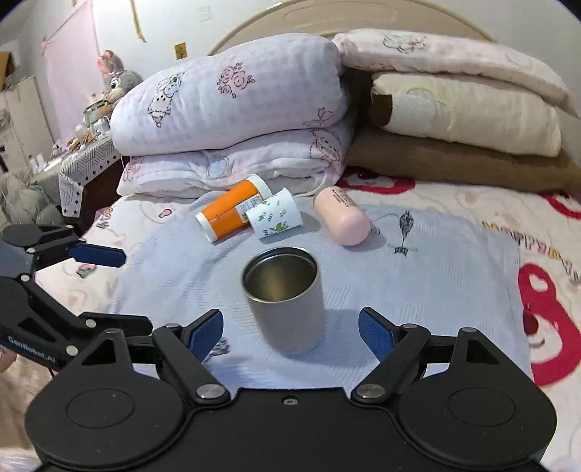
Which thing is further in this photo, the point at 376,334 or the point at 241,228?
the point at 241,228

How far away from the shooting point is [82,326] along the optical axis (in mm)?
117

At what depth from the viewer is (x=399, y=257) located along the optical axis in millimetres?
374

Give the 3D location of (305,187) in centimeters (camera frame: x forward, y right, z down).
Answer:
(54.9, 2.7, -13.2)

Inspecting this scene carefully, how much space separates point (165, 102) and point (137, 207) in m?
0.306

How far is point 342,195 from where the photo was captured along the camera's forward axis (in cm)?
41.9

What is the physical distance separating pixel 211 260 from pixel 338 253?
0.203 m

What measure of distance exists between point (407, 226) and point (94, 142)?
1.436m

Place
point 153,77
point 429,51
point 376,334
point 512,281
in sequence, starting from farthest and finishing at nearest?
1. point 153,77
2. point 429,51
3. point 512,281
4. point 376,334

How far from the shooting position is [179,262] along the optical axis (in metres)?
0.442

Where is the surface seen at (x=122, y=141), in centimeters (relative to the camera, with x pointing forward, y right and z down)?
(56.8, -44.6, -29.1)

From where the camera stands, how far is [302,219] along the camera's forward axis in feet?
1.448

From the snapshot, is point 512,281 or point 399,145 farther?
point 399,145

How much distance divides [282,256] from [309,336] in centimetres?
8.4

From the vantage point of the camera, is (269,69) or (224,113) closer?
(269,69)

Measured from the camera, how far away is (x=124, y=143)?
0.574 meters

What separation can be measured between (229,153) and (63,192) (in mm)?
908

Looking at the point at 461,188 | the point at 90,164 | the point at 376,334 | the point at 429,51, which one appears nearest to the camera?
the point at 376,334

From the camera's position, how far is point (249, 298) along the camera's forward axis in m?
0.227

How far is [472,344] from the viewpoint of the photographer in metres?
0.074

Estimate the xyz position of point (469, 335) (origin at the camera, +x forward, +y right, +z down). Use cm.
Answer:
(7.7, 6.3, 3.0)

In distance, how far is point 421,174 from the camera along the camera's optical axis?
0.546 m

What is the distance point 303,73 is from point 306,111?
0.078 meters
